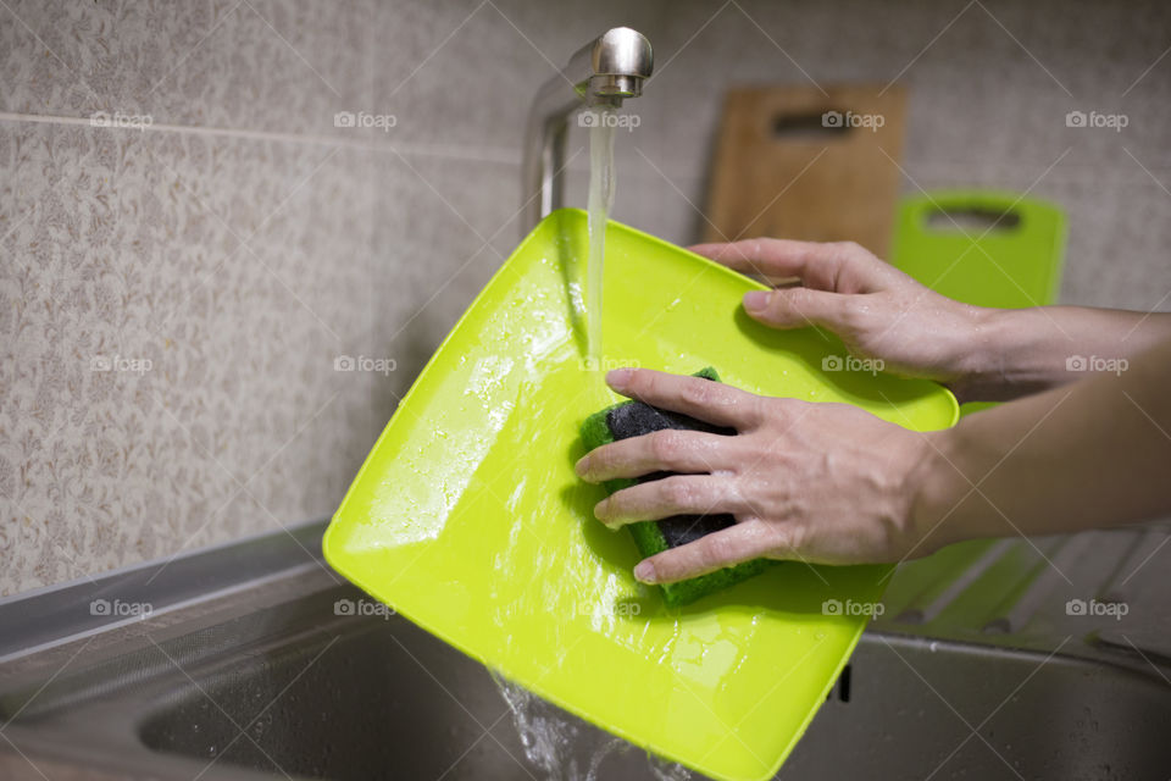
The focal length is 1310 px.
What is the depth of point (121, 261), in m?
0.63
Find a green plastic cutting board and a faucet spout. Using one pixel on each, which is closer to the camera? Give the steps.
Green plastic cutting board: pixel (981, 249), depth ≈ 111.8 cm
Faucet spout: pixel (567, 95), depth ≈ 69.9 cm
Depths: 69.9 < 111.8
Answer: faucet spout
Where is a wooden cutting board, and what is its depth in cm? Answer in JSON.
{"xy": [808, 165], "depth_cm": 117.8}
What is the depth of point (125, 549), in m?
0.65
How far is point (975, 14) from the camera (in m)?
1.16
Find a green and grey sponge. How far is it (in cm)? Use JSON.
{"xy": [675, 525], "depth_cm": 62.2}
